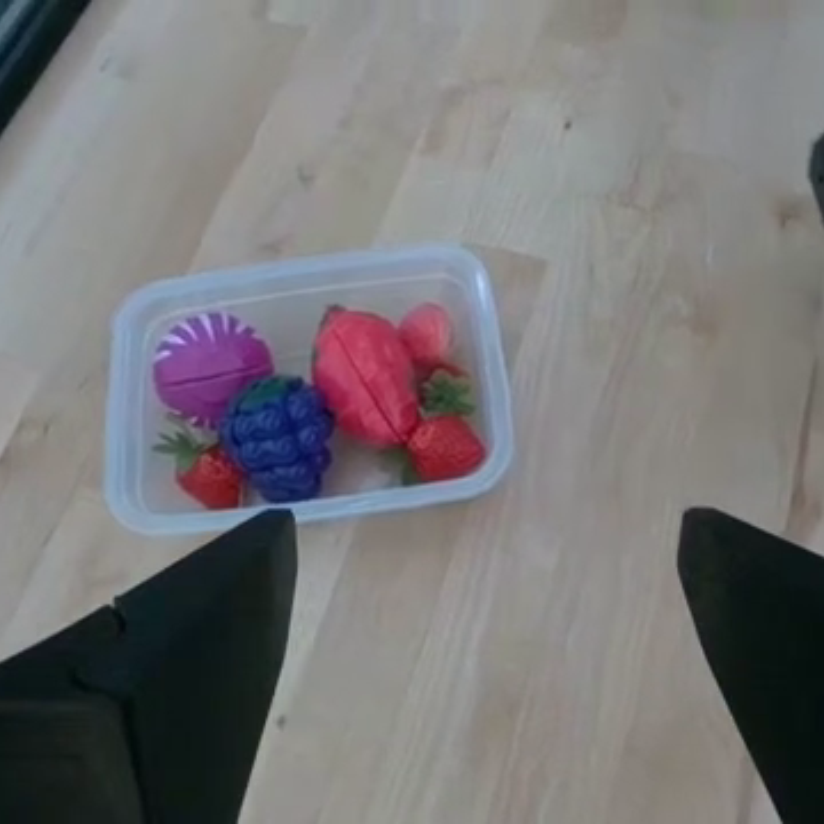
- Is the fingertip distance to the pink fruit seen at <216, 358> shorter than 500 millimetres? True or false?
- True
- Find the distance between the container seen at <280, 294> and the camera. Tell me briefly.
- It's about 354 millimetres away.
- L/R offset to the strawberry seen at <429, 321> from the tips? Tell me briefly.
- Should be 10 millimetres to the left.
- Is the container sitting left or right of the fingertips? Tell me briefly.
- Easy: left.
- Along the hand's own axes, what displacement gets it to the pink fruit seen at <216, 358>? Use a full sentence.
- Move 107 millimetres to the left, 33 millimetres down and 229 millimetres forward.
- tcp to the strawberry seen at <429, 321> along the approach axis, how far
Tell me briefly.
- About 250 millimetres, forward only.
